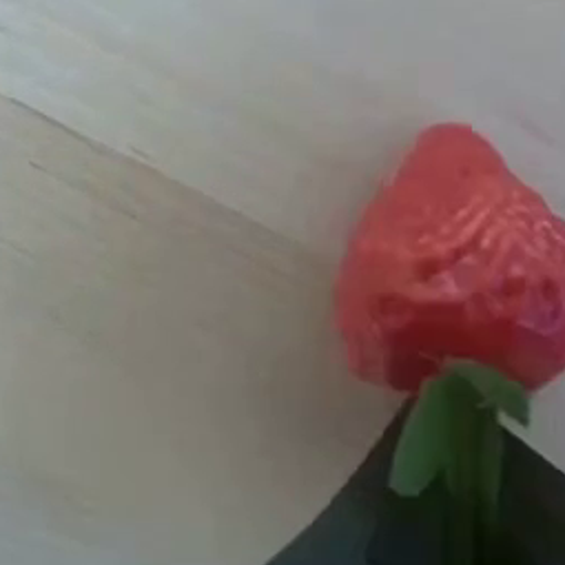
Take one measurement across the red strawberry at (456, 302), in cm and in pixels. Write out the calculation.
Physical size: about 3.0 cm
Opposite edges: (396, 387), (536, 193)
Apparent size = sqrt((536 - 396)^2 + (387 - 193)^2) = 239 px
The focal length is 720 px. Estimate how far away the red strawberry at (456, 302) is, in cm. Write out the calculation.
Depth = focal length * physical size / apparent size = 720 * 3.0 / 239 = 9.0 cm
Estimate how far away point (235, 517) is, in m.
0.104
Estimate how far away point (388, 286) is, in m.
0.087
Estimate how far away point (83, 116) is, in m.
0.091
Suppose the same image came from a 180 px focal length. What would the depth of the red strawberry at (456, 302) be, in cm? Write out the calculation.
Depth = focal length * physical size / apparent size = 180 * 3.0 / 239 = 2.3 cm
